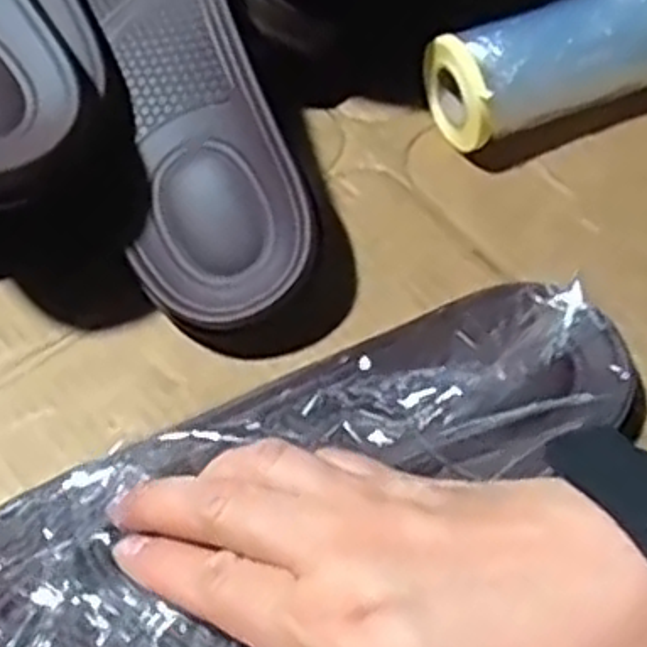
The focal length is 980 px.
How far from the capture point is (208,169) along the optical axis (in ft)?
1.225

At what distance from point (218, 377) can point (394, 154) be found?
0.433ft

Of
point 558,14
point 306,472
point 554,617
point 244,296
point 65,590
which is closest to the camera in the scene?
point 554,617

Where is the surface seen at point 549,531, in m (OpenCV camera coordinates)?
(0.057, 0.053, 0.257)

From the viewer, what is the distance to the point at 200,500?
0.287m

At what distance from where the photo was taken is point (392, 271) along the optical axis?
0.405 metres

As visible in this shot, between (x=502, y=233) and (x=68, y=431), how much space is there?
19.2 centimetres

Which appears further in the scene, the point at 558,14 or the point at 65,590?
the point at 558,14

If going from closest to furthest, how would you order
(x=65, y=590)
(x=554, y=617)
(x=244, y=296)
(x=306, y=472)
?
(x=554, y=617) < (x=306, y=472) < (x=65, y=590) < (x=244, y=296)

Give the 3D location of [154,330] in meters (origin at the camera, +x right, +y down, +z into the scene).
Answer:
(-0.067, 0.003, 0.387)

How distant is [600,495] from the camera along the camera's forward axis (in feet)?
0.854

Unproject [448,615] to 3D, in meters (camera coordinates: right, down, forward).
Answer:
(0.030, 0.071, 0.245)

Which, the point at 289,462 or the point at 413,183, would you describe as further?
the point at 413,183

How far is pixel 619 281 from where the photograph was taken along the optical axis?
403mm

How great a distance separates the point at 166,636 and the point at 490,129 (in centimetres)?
23.5

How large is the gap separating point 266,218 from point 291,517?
13.1 cm

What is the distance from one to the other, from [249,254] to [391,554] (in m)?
0.145

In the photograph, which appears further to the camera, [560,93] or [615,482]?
[560,93]

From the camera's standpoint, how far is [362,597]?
0.252m

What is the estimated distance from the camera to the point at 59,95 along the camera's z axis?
33.6 centimetres

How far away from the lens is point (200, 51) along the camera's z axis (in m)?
0.375

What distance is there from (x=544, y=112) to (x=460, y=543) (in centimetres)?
22.3

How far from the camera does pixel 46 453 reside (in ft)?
1.191
